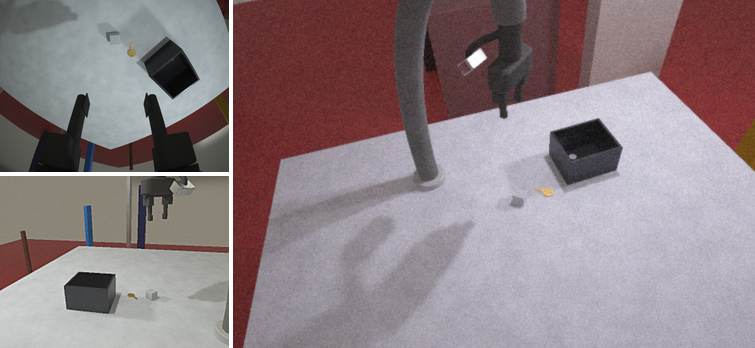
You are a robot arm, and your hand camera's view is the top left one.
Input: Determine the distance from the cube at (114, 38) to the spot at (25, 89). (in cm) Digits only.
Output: 55.4
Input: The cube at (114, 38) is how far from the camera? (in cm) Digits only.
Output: 31.5
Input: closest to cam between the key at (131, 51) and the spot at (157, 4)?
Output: spot at (157, 4)
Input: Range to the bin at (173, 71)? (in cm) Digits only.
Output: 40.1
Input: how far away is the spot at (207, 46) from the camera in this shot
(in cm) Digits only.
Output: 32.1
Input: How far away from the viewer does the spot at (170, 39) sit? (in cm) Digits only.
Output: 33.0
